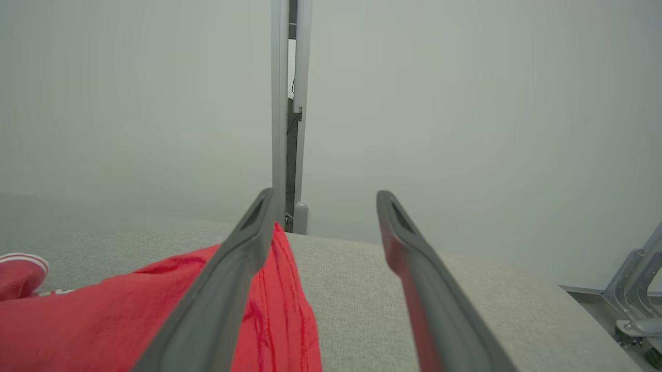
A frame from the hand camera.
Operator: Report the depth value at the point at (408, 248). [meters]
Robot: 0.078 m
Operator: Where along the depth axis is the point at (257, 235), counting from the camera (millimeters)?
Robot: 82 mm
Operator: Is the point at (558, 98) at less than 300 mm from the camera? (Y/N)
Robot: N
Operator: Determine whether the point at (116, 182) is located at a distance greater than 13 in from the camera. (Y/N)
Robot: Y
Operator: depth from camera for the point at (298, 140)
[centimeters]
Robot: 63.6 cm
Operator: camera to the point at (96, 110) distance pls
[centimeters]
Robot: 62.4 cm
